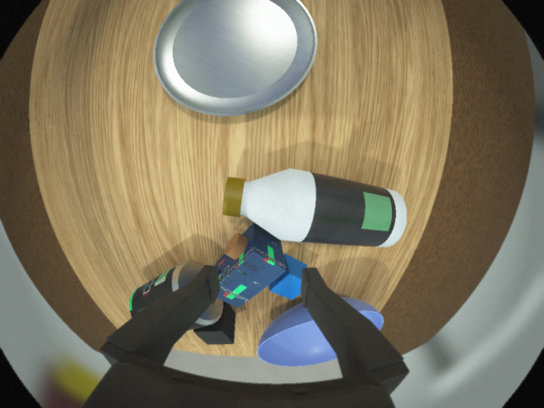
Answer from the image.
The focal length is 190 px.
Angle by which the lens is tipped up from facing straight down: 25 degrees
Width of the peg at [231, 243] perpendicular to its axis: 2.3 cm
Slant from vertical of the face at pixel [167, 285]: 23 degrees
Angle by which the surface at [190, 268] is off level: 90 degrees
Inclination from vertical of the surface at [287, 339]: 48 degrees
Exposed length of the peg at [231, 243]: 1.0 cm
